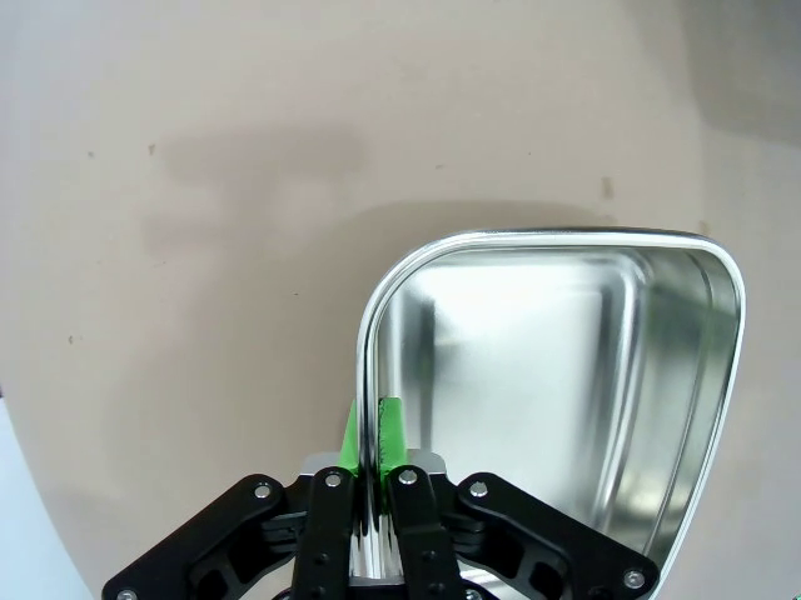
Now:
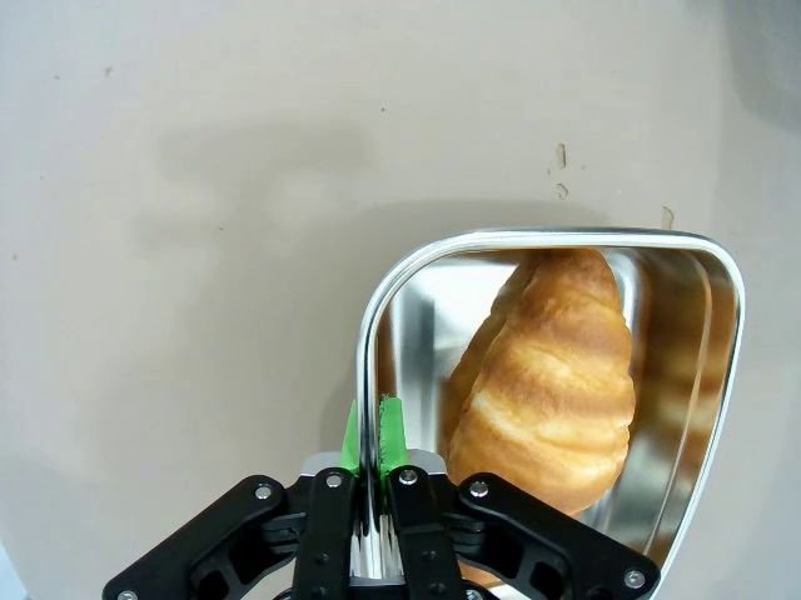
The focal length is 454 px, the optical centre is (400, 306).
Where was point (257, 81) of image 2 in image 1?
[308, 149]
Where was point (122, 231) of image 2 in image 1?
[194, 306]
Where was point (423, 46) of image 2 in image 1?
[462, 98]
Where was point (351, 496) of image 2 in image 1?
on the gripper
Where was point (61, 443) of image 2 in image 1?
[153, 503]
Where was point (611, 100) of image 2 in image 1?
[637, 127]
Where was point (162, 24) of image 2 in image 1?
[198, 97]
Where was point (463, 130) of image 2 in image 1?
[509, 176]
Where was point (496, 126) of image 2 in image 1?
[538, 169]
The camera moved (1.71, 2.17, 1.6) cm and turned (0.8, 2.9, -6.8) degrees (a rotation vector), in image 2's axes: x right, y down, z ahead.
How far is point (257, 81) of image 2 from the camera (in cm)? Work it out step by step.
Same point in image 1: (308, 149)
Lens distortion: too large to triangulate
Estimated depth ≈ 15.1 cm
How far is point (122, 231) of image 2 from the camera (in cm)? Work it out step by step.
Same point in image 1: (194, 306)
Lens distortion: too large to triangulate
Estimated depth ≈ 15.8 cm
